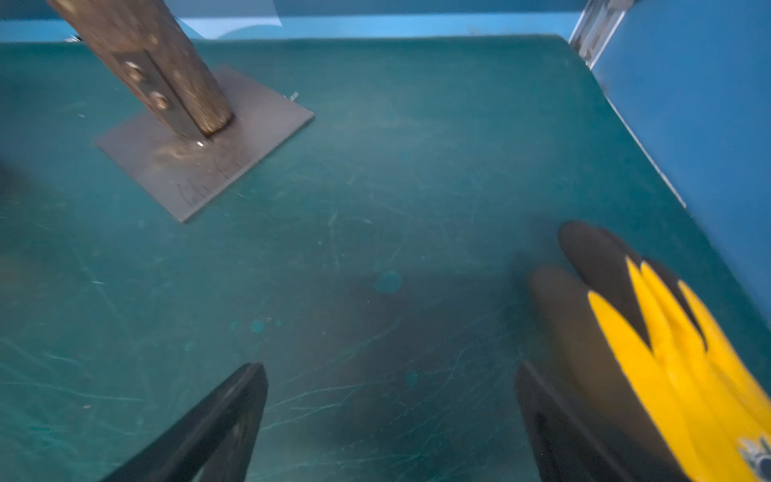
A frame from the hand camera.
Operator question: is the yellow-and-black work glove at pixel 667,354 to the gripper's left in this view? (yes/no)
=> no
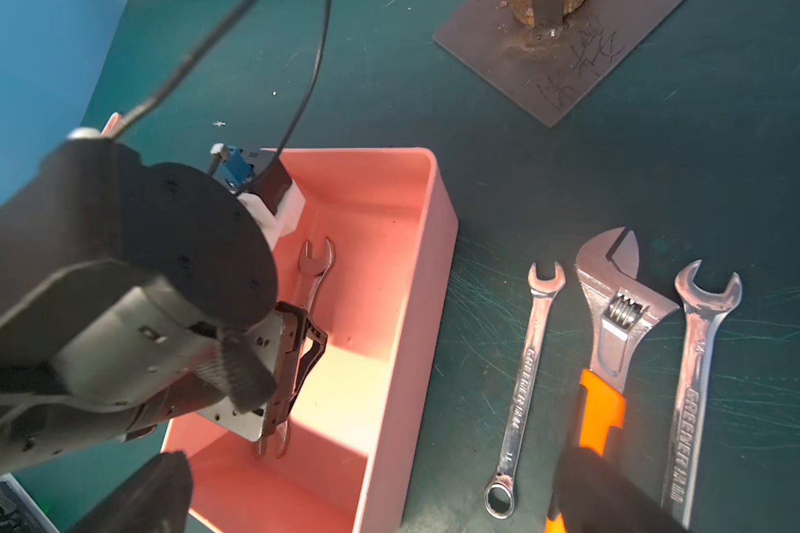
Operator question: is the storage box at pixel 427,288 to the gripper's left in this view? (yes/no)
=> no
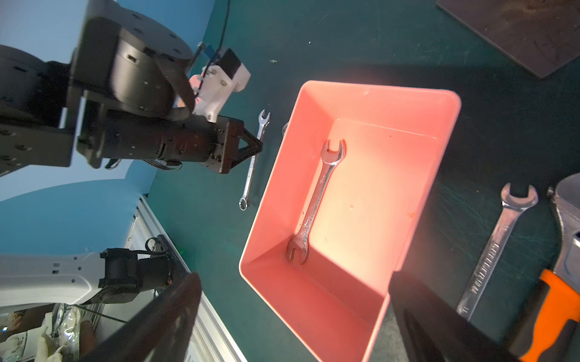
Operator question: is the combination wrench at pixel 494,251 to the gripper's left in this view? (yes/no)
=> no
